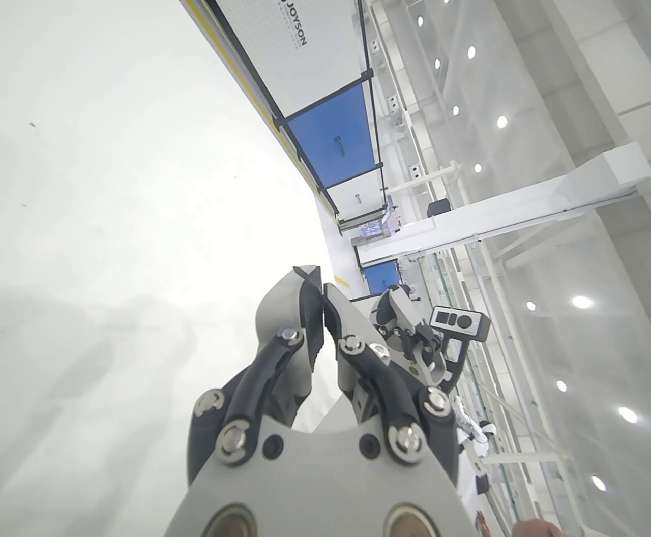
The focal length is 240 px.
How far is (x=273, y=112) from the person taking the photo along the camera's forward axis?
2103 millimetres

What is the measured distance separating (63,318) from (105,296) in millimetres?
23

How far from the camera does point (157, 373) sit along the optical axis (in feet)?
0.502

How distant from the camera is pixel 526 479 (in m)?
3.791

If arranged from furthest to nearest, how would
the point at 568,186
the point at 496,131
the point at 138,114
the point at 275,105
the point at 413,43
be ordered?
the point at 413,43 > the point at 496,131 > the point at 568,186 > the point at 275,105 > the point at 138,114

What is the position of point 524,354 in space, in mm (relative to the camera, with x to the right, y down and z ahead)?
(3574, 1222, 3965)

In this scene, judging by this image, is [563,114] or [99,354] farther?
[563,114]

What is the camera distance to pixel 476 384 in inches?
185.96

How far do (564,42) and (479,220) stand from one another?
1994 millimetres

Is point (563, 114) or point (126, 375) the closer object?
point (126, 375)

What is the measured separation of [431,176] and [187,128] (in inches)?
192.89

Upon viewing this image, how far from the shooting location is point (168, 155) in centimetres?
21.1

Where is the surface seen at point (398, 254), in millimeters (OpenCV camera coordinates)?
(1317, -489, 3840)

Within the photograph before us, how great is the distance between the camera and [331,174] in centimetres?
302.5

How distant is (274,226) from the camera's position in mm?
401

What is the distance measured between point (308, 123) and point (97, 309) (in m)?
2.649

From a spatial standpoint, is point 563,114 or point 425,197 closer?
point 563,114

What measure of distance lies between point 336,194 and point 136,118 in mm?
3543

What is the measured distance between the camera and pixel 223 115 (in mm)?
325

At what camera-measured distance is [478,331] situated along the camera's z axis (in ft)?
0.909

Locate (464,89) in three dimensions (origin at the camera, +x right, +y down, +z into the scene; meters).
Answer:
(2.404, -3.222, 3.741)

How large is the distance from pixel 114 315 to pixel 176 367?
5.5cm

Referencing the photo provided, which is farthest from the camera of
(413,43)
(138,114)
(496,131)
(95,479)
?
(413,43)
